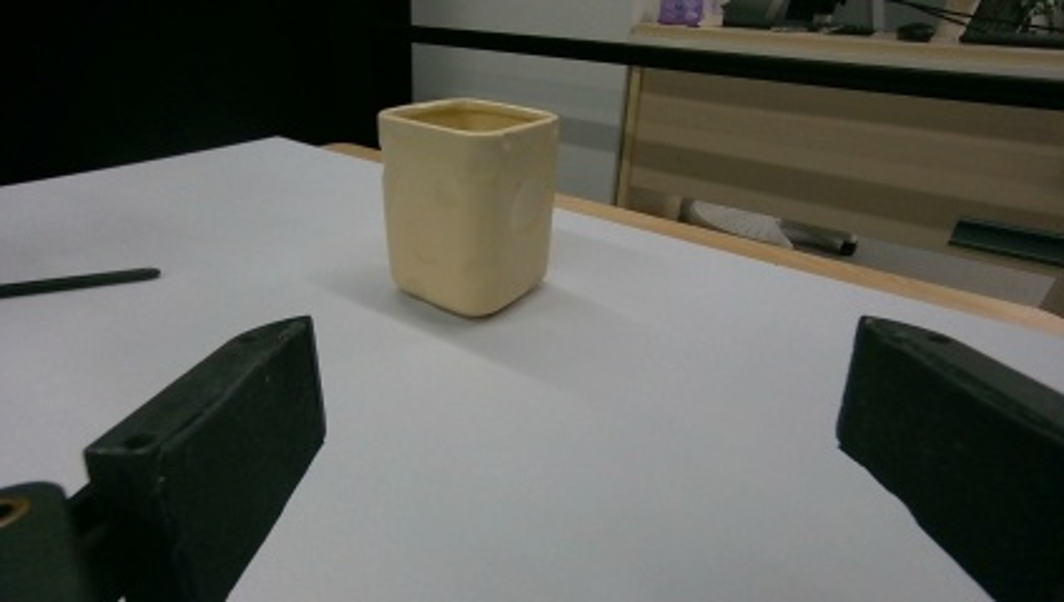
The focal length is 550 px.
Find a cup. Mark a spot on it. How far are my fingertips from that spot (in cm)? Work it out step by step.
Where the fingertips would meet: pixel (574, 332), depth ~ 11.2 cm
Cup: pixel (470, 206), depth ~ 27.9 cm
Ahead = object depth - fingertip depth = 27.9 - 11.2 = 16.7 cm
Right of the fingertips ~ -4.0 cm
Down from the fingertips ~ -5.4 cm
Distance = sqrt(ahead**2 + right**2 + down**2) = sqrt(16.7**2 + (-4.0)**2 + (-5.4)**2) = 18.0 cm
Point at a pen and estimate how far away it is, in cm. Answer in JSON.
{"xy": [79, 282], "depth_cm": 33.3}
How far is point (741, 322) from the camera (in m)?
0.331
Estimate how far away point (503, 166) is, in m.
0.275
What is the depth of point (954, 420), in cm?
6.4
